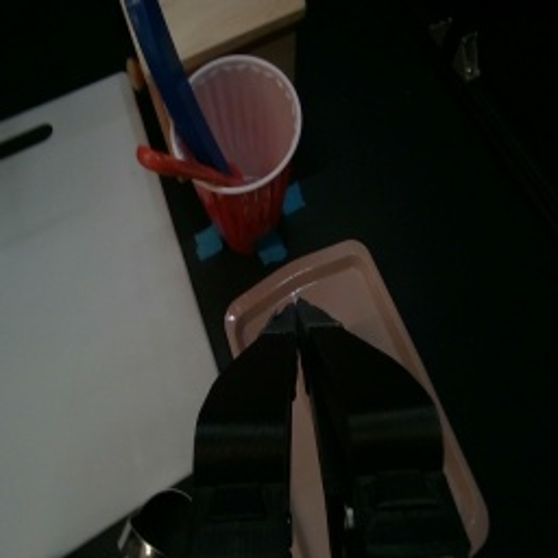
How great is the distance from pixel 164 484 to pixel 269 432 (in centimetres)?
23.8

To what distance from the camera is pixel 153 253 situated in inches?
12.86

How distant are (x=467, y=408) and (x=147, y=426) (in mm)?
280

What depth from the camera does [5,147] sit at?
35.1cm

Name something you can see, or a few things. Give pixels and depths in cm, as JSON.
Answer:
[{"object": "tray", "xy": [345, 288], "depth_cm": 33.2}]

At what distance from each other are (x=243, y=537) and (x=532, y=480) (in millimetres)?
331

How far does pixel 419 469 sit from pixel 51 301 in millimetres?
331

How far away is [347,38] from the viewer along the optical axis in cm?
44.2

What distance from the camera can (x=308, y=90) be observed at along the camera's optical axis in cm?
40.7

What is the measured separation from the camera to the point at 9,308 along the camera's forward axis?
29.9cm

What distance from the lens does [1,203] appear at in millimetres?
330

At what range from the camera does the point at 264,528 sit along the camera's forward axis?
0.214 feet

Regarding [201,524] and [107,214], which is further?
[107,214]

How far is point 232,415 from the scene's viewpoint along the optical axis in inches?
2.91

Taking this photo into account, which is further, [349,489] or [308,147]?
[308,147]

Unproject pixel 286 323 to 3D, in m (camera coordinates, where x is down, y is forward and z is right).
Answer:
(0.011, 0.118, 0.002)

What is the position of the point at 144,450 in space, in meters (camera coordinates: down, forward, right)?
(0.103, 0.274, -0.110)
